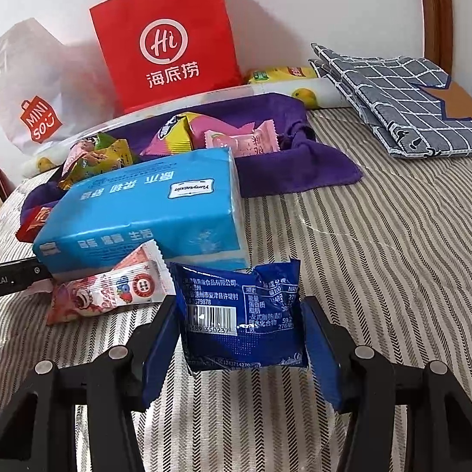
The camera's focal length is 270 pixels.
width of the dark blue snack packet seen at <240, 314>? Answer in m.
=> That'd be about 0.049 m.
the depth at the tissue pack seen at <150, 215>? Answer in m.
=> I'd say 0.147 m.
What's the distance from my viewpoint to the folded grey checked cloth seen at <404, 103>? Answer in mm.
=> Its depth is about 292 mm.
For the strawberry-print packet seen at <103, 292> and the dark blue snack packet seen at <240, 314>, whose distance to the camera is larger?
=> The strawberry-print packet is further.
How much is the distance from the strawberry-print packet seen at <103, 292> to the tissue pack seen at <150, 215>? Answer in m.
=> Somewhere around 0.062 m.
